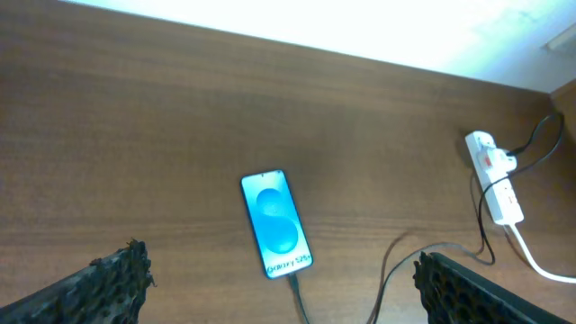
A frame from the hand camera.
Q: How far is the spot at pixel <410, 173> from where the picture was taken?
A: 58.1 cm
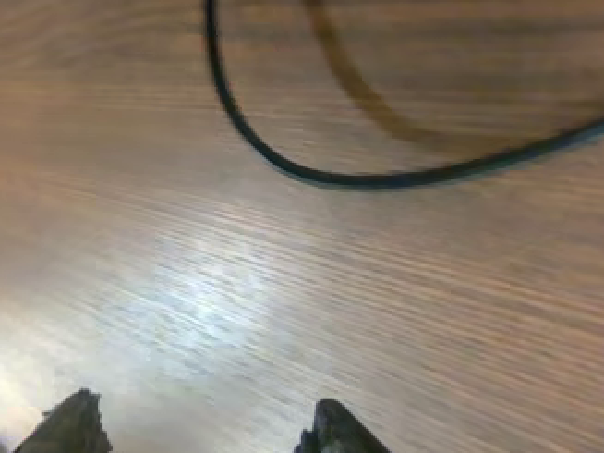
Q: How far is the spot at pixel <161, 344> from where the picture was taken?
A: 27.4 cm
